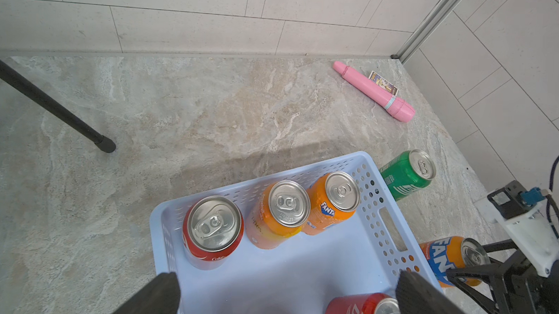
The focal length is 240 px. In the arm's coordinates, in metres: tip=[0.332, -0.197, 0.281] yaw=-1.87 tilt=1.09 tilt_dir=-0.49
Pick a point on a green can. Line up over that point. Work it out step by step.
Green can: at (408, 174)
Where the gripper would land: (220, 303)
Error right in the image ≈ 0.261 m
Error up in the image ≈ 0.162 m
Image right, in the arm's axes = (cos(yaw), sin(yaw)) = (cos(-1.87), sin(-1.87)) = (-0.295, -0.956)
Image up, in the arm's axes = (-sin(yaw), cos(yaw)) = (0.956, -0.295)
Move = error right * image right + error up * image up = 0.261 * (-0.295, -0.956) + 0.162 * (0.956, -0.295) = (0.078, -0.297) m
New position = tip + move = (0.332, -0.197) + (0.078, -0.297) = (0.410, -0.494) m
Distance to move = sqrt(0.078^2 + (-0.297)^2) = 0.307 m
Lined up to begin with (within 0.02 m)? 0.307 >= 0.02, so no
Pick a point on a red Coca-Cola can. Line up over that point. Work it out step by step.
Red Coca-Cola can: at (213, 219)
Where the gripper would land: (220, 303)
Error right in the image ≈ -0.029 m
Error up in the image ≈ 0.064 m
Image right, in the arm's axes = (cos(yaw), sin(yaw)) = (cos(-1.87), sin(-1.87)) = (-0.295, -0.956)
Image up, in the arm's axes = (-sin(yaw), cos(yaw)) = (0.956, -0.295)
Move = error right * image right + error up * image up = -0.029 * (-0.295, -0.956) + 0.064 * (0.956, -0.295) = (0.070, 0.009) m
New position = tip + move = (0.332, -0.197) + (0.070, 0.009) = (0.402, -0.188) m
Distance to move = sqrt(0.070^2 + 0.009^2) = 0.071 m
Lined up to begin with (within 0.02 m)? 0.071 >= 0.02, so no
